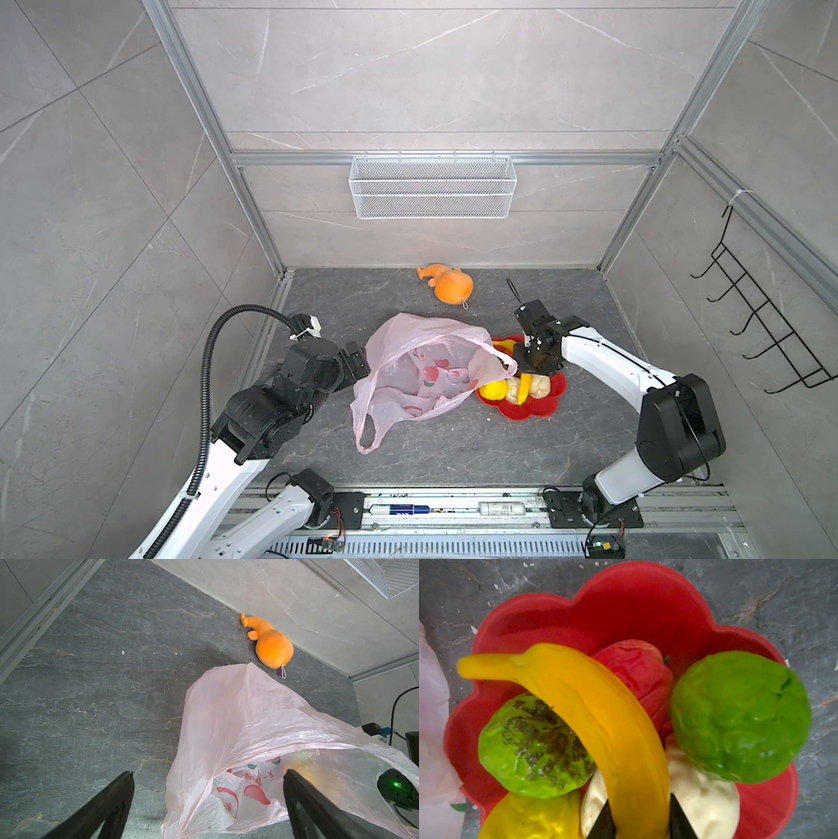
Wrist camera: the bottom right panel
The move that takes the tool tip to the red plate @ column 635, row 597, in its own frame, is 0.4 centimeters to the left, 9.8 centimeters up and 6.0 centimeters forward.
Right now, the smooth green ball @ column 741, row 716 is 6.7 centimeters from the gripper tips.
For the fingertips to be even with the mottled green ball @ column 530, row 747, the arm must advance 1.4 centimeters.
